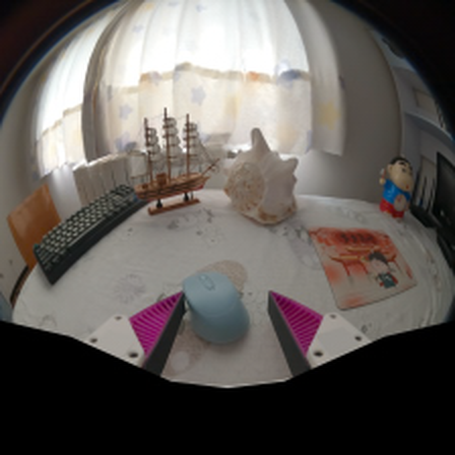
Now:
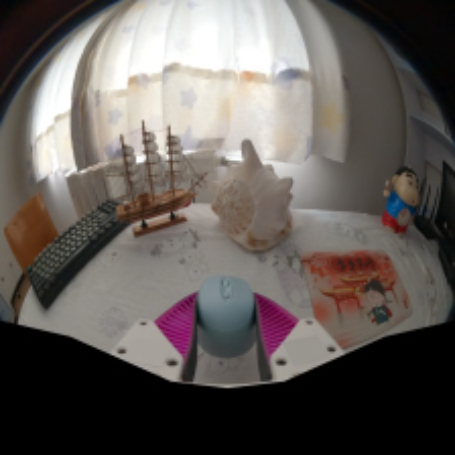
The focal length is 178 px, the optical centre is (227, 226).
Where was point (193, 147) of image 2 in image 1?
[202, 140]
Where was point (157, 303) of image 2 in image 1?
[177, 267]
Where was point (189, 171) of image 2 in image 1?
[204, 156]
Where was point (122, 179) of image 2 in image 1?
[143, 159]
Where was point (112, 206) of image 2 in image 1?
[126, 189]
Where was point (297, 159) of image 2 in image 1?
[299, 151]
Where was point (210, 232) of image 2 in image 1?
[223, 210]
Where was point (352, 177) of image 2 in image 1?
[350, 170]
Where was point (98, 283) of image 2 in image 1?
[113, 254]
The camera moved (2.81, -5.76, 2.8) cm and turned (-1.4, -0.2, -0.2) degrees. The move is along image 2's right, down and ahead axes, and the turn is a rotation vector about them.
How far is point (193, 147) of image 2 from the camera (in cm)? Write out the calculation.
Match in image 1: (202, 140)
Lens distortion: too large to triangulate
Depth by eye ~ 59.7 cm
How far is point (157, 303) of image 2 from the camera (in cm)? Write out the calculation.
Match in image 1: (177, 267)
Lens distortion: too large to triangulate
Depth by eye ~ 22.9 cm
